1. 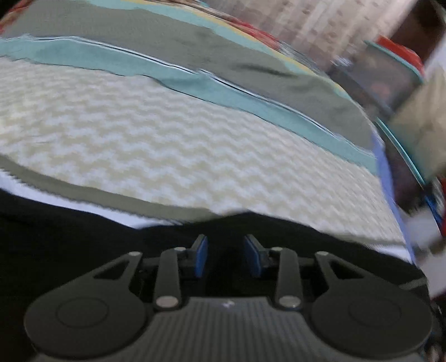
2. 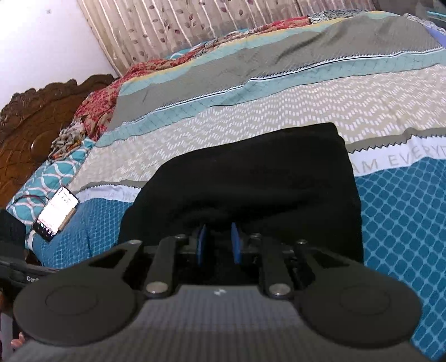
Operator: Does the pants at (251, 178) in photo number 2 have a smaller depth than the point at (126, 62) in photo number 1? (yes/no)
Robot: yes
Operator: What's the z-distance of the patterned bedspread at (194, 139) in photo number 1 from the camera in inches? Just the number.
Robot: 12
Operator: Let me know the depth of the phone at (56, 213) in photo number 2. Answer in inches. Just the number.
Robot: 18
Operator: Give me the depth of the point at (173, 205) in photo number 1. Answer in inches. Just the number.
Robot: 9
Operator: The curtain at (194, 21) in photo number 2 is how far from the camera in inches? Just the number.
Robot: 43
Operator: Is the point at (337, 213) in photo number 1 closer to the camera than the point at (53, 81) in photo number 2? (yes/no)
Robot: yes
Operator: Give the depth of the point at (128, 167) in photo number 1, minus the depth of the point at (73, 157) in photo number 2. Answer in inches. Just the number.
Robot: -22
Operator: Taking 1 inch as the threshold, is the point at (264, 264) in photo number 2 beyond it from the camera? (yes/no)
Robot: yes
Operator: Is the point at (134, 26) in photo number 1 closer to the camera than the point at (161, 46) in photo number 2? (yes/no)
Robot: yes
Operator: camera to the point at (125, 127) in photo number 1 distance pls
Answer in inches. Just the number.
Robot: 10
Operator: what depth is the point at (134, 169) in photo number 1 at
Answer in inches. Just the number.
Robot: 9
